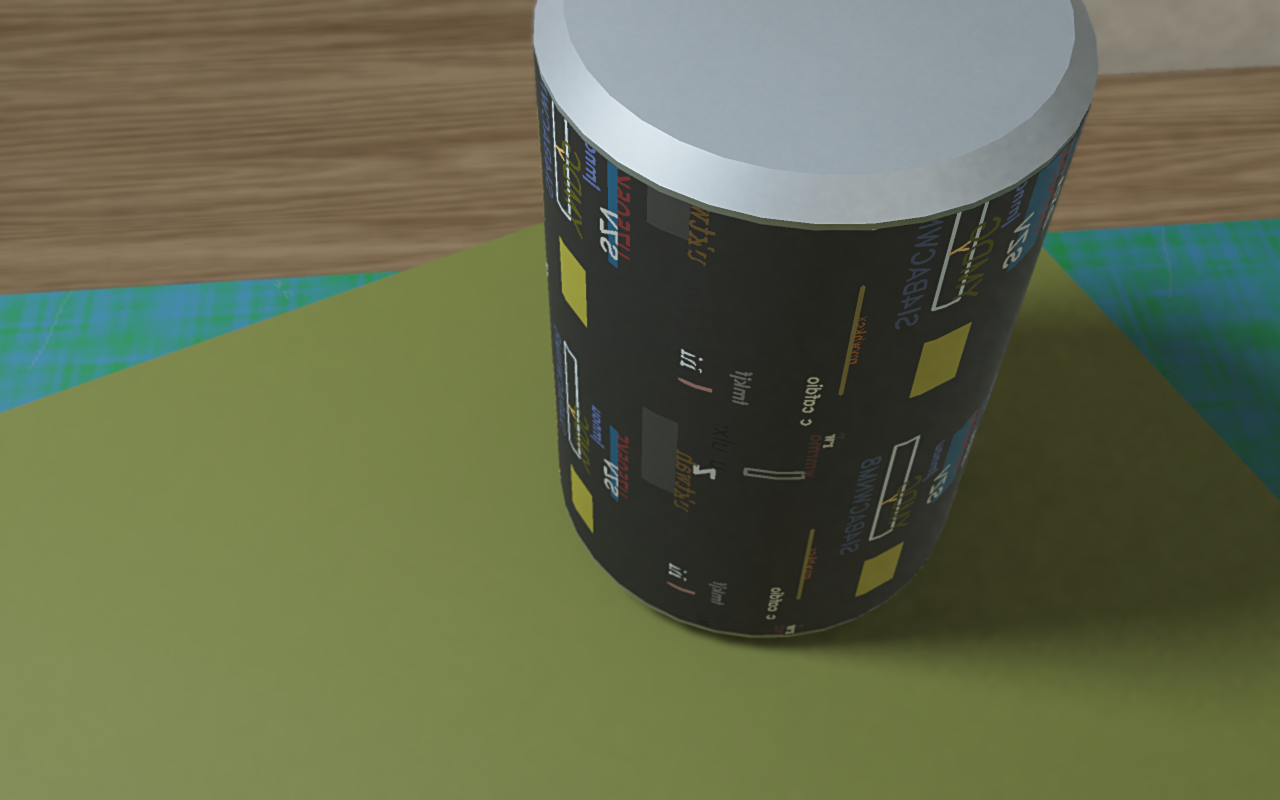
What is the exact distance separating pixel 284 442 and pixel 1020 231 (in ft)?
0.505

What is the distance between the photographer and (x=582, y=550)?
257 mm

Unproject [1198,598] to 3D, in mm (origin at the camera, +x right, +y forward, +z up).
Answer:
(102, 252, -36)

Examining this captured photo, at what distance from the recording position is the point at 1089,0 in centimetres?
139.5

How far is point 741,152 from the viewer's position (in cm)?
16.2

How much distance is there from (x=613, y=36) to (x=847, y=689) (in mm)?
123

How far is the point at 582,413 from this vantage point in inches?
8.61

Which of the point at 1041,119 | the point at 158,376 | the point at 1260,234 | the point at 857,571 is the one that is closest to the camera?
the point at 1041,119

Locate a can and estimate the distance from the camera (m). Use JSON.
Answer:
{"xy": [789, 279], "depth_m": 0.169}

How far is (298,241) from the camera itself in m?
1.320

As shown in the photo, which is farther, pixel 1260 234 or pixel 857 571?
pixel 1260 234

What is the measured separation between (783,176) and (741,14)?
0.096ft

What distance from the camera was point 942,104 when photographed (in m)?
0.167

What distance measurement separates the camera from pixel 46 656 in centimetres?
24.2

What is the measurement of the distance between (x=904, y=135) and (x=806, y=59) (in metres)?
0.017

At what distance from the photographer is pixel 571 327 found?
20.5cm

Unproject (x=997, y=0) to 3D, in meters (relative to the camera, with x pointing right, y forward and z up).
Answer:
(0.046, 0.180, 0.052)
